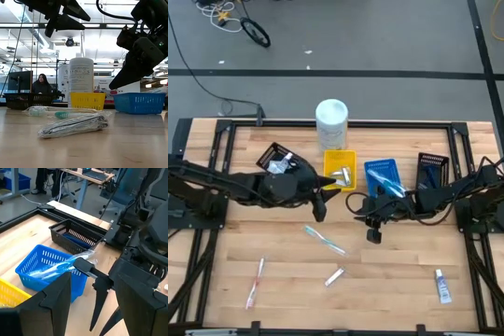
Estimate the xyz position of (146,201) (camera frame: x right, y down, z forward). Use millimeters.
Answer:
(114, -92, 278)

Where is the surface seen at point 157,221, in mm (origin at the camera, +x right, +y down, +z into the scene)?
(91, -38, 191)

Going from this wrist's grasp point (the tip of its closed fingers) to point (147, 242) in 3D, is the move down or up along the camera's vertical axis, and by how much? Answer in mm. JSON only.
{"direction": "up", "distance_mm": 33}

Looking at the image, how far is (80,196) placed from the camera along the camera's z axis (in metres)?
2.279

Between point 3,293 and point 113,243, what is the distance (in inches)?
15.99

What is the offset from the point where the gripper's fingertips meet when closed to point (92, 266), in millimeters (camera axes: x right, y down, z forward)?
(7, 5, 151)

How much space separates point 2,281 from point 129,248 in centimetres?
24.9

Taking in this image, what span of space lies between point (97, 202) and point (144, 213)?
3.223 metres

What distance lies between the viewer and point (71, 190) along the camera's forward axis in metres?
3.343

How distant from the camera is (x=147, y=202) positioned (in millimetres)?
278

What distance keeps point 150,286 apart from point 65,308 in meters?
0.148

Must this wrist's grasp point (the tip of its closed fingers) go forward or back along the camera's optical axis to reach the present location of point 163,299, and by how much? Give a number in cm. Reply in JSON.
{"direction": "back", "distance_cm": 4.5}

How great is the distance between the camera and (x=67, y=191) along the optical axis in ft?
10.015

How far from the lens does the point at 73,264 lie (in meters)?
0.264

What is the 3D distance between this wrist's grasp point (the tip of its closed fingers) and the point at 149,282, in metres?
0.117

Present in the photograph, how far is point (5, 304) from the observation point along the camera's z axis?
1.019ft

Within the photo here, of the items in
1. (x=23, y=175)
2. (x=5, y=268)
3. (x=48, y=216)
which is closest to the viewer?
(x=5, y=268)

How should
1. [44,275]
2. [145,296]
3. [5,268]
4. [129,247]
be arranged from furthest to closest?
1. [5,268]
2. [44,275]
3. [129,247]
4. [145,296]

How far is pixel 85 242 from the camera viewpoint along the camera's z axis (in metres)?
0.560

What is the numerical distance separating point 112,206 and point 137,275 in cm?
327.2

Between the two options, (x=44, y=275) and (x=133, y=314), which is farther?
(x=44, y=275)

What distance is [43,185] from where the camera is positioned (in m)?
2.914

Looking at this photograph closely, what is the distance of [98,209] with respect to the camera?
3041 millimetres

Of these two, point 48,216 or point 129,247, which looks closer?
point 129,247

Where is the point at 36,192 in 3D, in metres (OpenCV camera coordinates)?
(-0.932, -1.178, 2.943)

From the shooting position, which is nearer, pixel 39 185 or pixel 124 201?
pixel 124 201

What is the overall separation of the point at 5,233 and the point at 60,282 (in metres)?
0.482
